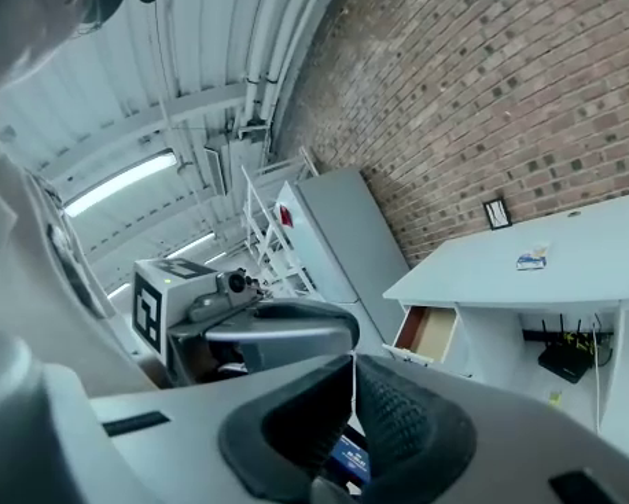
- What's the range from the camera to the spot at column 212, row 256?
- Looking through the camera, the spot at column 212, row 256 is about 5.000 m away.
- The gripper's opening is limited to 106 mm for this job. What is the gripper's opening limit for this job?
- 106 mm
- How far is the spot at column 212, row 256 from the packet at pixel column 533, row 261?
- The Euclidean distance from the spot at column 212, row 256 to the packet at pixel column 533, row 261 measures 5.559 m.
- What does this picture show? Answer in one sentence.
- A tilted wrist-camera view shows a dark gripper in front of a white desk with an open drawer, a tall grey cabinet or fridge and a brick wall.
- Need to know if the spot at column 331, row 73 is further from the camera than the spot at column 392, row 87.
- yes
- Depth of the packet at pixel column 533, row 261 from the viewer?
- The photo places the packet at pixel column 533, row 261 at a depth of 0.391 m.
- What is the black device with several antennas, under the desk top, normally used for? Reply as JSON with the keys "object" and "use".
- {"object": "wireless router", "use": "providing a Wi-Fi network connection"}
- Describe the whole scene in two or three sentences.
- The view is tilted, with a brick wall at the upper right and a white ceiling with pipes and strip lights at the upper left. A white desk with an open drawer stands against the wall, with a small frame and a small packet on top and a black device with antennas in the space below. Dark gripper fingers fill the bottom of the view, and another piece of robot equipment with a black and white square marker is at the left.
